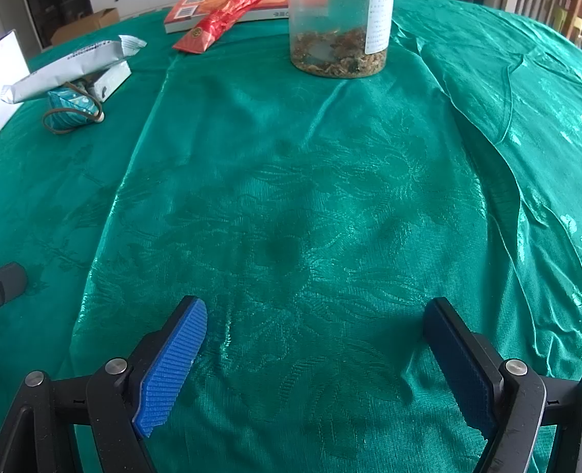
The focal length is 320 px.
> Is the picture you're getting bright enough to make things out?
Yes, the scene is lit well enough to see things clearly, with some shine on the creases of the cloth.
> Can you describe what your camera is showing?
I see my two gripper fingers over a table covered with a wrinkled green cloth, with a clear container, a red wrapper on a box, and a few small packaged items toward the far side.
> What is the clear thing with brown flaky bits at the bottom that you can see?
It's a clear container, like a plastic jar, with a white label on its side.
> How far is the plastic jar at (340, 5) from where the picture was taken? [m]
0.172
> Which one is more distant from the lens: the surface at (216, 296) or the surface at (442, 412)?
surface at (216, 296)
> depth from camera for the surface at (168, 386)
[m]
0.080
